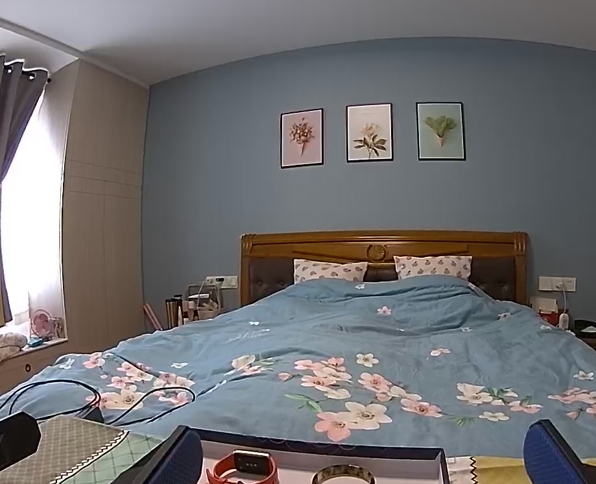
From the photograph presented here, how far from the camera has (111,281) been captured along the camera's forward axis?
2691 millimetres

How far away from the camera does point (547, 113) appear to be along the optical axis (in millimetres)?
2121

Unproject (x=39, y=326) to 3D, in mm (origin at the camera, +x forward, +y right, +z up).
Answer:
(2231, -1763, -453)

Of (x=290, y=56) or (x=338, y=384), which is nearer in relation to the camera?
(x=338, y=384)

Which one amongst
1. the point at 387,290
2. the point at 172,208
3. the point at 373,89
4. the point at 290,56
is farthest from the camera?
the point at 172,208

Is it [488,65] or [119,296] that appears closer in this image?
[488,65]

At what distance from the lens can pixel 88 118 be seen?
246.5cm

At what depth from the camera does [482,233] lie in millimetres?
2182

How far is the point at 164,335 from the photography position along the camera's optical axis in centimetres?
142.9

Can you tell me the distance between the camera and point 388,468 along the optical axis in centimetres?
34.7

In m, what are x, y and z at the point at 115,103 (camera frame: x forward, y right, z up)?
(2.717, -1.417, 1.107)

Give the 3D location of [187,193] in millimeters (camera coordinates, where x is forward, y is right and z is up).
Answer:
(2915, -829, 380)

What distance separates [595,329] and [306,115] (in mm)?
2308

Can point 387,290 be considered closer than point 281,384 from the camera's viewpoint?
No

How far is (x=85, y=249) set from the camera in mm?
2473

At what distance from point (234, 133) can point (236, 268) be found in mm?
975

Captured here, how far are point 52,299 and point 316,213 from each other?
1.865 metres

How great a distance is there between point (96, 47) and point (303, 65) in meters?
1.482

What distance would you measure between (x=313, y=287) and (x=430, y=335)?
0.890 metres

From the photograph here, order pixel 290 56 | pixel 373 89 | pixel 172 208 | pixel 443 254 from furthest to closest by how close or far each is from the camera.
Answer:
pixel 172 208 → pixel 290 56 → pixel 373 89 → pixel 443 254

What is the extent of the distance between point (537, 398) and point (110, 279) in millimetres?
2740

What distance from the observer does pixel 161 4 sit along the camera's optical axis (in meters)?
1.964

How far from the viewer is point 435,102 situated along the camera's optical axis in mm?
2362
